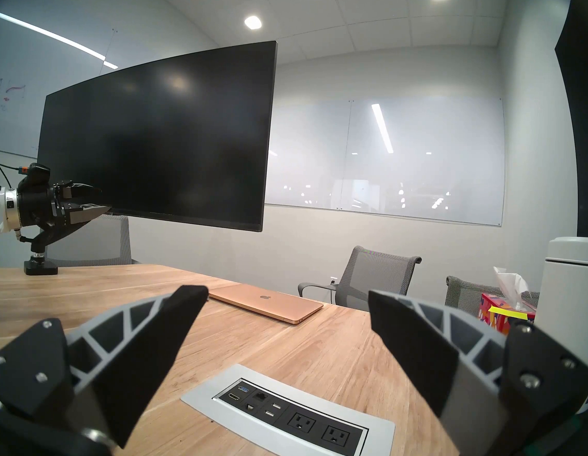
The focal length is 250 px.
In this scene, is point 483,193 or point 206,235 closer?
point 483,193

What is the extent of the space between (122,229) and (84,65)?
1.495 metres

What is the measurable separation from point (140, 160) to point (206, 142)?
174mm

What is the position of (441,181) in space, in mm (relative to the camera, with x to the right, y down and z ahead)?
(1387, -431, 2279)

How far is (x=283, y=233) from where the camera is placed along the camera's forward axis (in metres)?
2.968

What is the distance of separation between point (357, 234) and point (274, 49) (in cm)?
230.9

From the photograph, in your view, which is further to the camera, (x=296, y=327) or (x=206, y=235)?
(x=206, y=235)

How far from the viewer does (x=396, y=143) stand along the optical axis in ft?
8.141

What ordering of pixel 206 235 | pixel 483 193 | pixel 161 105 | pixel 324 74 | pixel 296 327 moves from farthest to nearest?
pixel 206 235, pixel 324 74, pixel 483 193, pixel 296 327, pixel 161 105

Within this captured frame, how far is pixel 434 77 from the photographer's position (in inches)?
91.88

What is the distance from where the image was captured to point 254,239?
10.257ft

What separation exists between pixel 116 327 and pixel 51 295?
671mm

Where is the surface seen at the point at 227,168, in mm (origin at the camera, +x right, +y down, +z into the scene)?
(-125, -113, 467)

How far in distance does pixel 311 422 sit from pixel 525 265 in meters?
2.117

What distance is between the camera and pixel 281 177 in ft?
9.987

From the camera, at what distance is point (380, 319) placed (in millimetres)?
100

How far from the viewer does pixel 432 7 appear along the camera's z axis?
184.5cm

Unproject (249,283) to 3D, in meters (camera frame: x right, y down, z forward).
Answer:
(-0.554, 0.684, 3.116)

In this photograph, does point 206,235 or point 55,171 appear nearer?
point 55,171

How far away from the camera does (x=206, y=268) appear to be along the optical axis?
330.5 cm

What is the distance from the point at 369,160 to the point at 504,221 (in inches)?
54.05

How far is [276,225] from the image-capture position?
9.890ft

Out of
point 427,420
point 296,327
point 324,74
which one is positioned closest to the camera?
point 427,420
